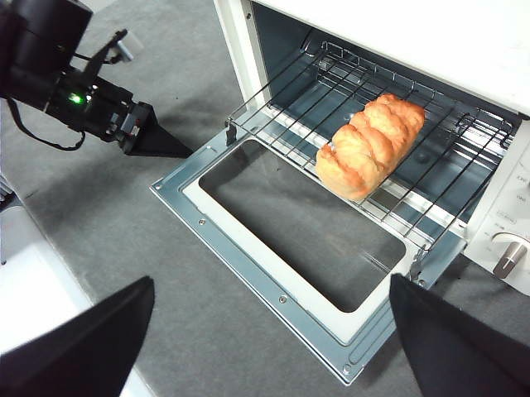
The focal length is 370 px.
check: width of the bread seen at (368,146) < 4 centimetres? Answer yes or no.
No
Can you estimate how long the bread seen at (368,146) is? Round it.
About 11 centimetres
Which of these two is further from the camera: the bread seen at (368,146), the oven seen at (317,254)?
The oven
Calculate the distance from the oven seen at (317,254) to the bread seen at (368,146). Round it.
About 14 centimetres
